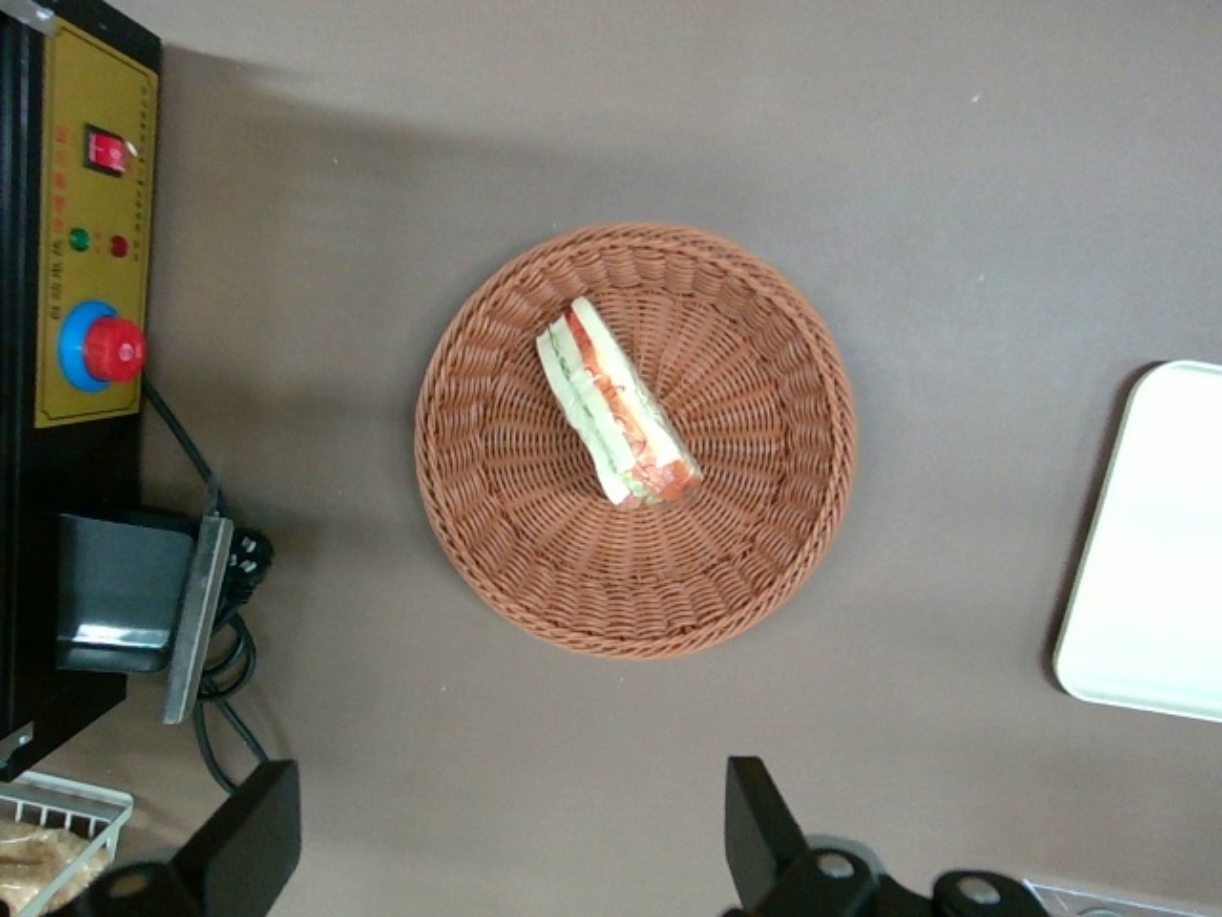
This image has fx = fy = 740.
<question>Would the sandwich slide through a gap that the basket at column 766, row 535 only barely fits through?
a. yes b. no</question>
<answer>a.</answer>
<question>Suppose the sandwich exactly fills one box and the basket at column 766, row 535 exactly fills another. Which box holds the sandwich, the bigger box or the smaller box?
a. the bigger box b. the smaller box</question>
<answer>b.</answer>
